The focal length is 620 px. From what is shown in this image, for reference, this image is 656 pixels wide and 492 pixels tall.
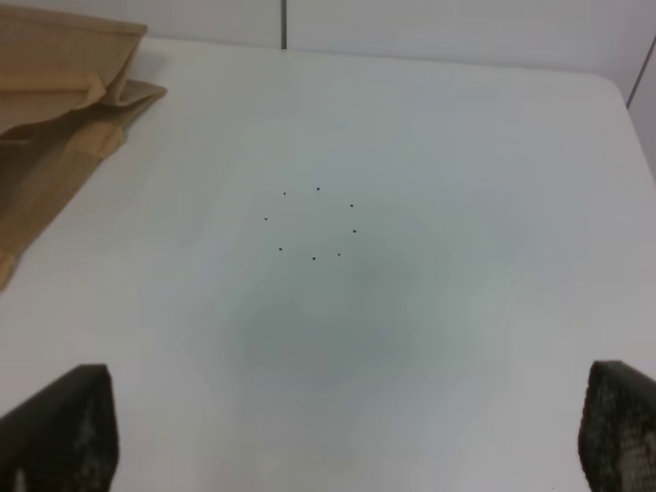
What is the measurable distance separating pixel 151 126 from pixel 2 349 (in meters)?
0.26

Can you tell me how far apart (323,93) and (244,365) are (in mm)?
330

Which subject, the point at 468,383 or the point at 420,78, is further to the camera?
the point at 420,78

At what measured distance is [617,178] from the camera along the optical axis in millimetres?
579

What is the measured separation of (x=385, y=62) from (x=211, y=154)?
24.0cm

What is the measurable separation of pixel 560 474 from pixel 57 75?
526 millimetres

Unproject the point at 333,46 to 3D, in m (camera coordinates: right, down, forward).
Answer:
(0.004, -0.227, 0.709)

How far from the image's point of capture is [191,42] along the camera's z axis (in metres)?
0.71

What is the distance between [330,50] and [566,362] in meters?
0.44

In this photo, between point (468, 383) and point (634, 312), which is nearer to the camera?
point (468, 383)

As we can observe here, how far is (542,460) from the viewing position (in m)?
0.40

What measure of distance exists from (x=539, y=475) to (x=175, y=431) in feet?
0.75

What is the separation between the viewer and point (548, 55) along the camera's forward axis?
2.302 ft

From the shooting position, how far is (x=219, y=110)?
62.5 cm

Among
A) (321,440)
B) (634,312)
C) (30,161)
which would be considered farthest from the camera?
(30,161)

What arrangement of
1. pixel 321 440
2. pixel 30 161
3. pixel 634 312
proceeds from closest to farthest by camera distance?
pixel 321 440 < pixel 634 312 < pixel 30 161

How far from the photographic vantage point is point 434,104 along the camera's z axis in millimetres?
647

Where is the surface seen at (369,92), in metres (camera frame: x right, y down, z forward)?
(0.041, -0.162, 0.656)

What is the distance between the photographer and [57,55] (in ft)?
2.00

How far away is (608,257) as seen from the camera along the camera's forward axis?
1.684 ft

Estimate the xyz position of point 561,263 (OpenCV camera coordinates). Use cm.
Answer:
(18.6, 1.4, 50.7)

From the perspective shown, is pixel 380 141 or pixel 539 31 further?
pixel 539 31

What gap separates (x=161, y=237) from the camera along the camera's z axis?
509 millimetres
